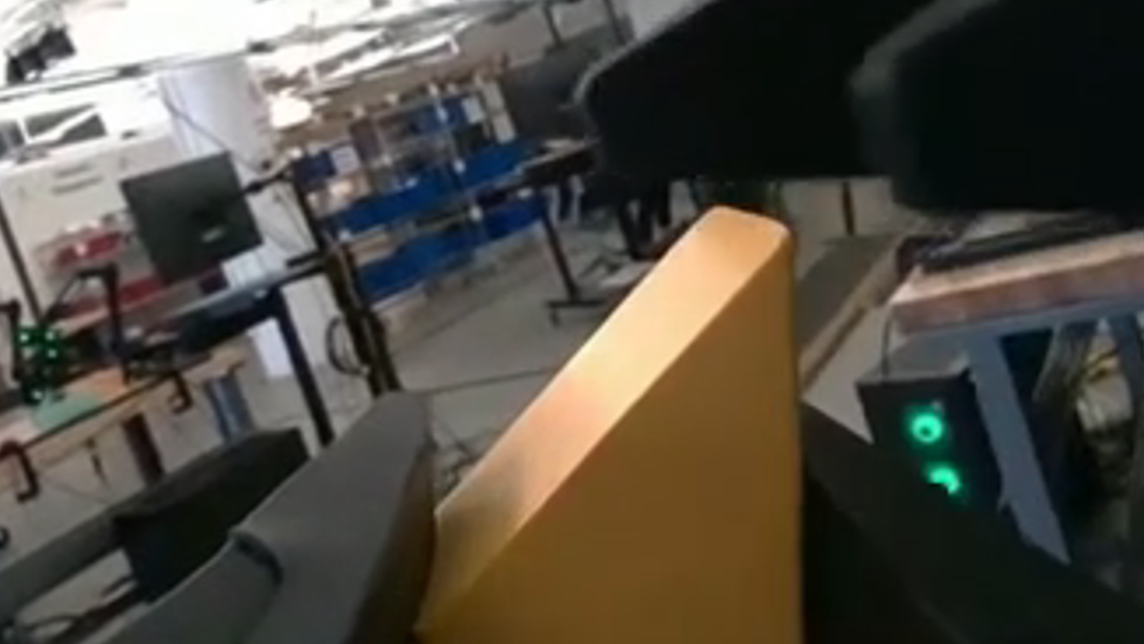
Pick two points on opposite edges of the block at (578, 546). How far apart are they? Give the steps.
Actual span ~ 2.7 cm
Edges: (440, 550), (800, 541)
Span in the image = sqrt((800 - 440)**2 + (550 - 541)**2) = 360 px
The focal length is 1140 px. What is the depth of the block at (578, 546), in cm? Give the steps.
Distance = focal length * actual span / span in the image = 1140 * 2.7 / 360 = 8.6 cm
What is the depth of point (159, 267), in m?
3.911
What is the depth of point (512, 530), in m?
0.083
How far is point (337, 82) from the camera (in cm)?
567.8
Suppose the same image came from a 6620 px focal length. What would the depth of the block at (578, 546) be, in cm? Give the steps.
Distance = focal length * actual span / span in the image = 6620 * 2.7 / 360 = 49.6 cm
